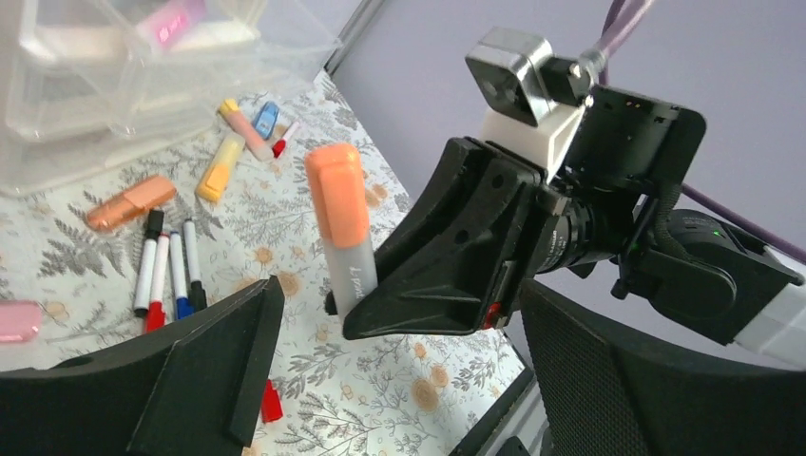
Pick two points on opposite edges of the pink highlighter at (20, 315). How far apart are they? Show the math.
True size ≈ 2.7 cm
Opposite edges: (20, 300), (20, 341)
Apparent size = 341 - 300 = 41 px
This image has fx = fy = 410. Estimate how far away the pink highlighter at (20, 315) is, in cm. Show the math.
Depth = focal length · true size / apparent size = 410 · 2.7 / 41 = 27.0 cm
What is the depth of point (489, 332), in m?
0.636
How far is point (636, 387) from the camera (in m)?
0.073
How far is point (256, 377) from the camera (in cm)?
12.2
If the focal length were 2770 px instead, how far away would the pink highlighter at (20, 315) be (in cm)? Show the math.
Depth = focal length · true size / apparent size = 2770 · 2.7 / 41 = 182.4 cm
